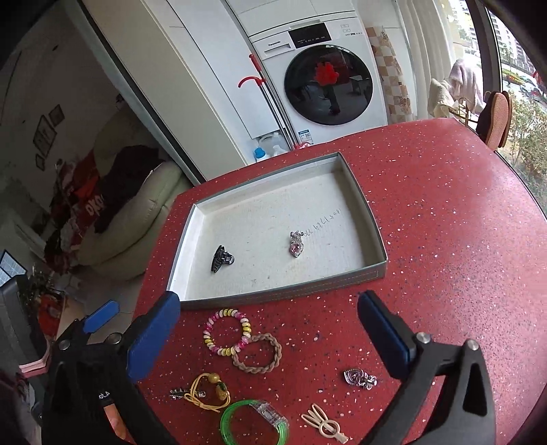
depth from camera for the tray at (x=273, y=294)
Give it in cm. A rough figure will do. Return JSON.

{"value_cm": 22}

Guess how far the red table at (x=444, y=239) is from the lens. Give it in cm. A rough figure will do. Return JSON.

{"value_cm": 19}

depth from camera for the surface at (x=358, y=152)
Give it in cm. A rough figure will do. Return JSON.

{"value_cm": 34}

Could you check which is nearer to the camera, the surface at (x=143, y=188) or the surface at (x=284, y=361)? Return JSON.

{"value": "surface at (x=284, y=361)"}

The surface at (x=262, y=189) or the surface at (x=154, y=78): which one is nearer the camera? Return JSON.

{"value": "surface at (x=262, y=189)"}

